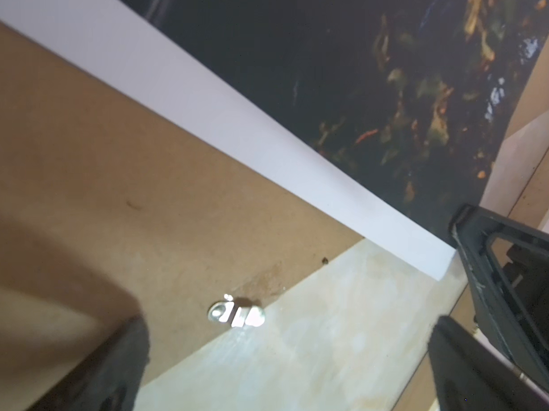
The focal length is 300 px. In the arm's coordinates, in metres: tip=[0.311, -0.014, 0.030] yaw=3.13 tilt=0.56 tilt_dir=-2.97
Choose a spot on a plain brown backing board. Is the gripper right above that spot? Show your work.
Plain brown backing board: at (57, 216)
Going straight down, the gripper lands at: (248, 281)
Error right in the image ≈ -0.050 m
Error up in the image ≈ 0.043 m
Image right, in the arm's axes = (cos(yaw), sin(yaw)) = (cos(3.13), sin(3.13)) = (-1.000, 0.012)
Image up, in the arm's axes = (-sin(yaw), cos(yaw)) = (-0.012, -1.000)
Move = error right × image right + error up × image up = -0.050 × (-1.000, 0.012) + 0.043 × (-0.012, -1.000) = (0.049, -0.044) m
Goal = tip + move = (0.311, -0.014) + (0.049, -0.044) = (0.360, -0.058) m
Distance to move = √(0.049² + (-0.044)²) = 0.066 m
Lined up (within 0.02 m)? 0.066 ≥ 0.02, so no
